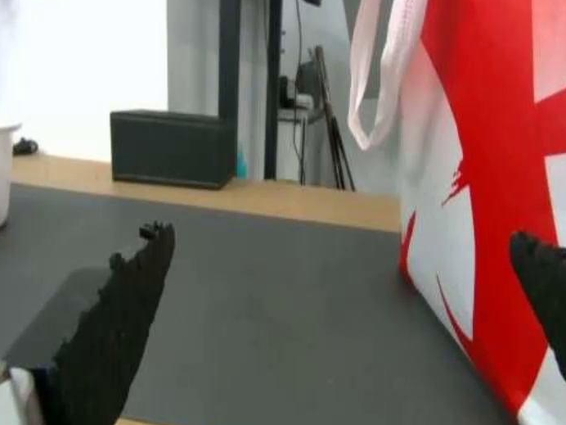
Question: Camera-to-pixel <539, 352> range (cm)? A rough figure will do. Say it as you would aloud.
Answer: Twenty-two centimetres.

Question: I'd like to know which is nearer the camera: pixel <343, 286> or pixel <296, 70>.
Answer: Pixel <343, 286>.

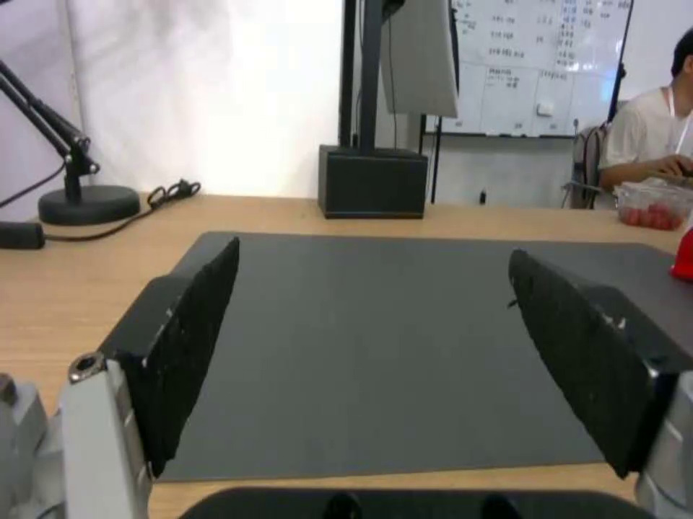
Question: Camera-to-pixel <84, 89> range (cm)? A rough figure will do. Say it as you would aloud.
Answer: Seventy-one centimetres.

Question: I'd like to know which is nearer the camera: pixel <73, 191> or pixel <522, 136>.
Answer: Pixel <73, 191>.

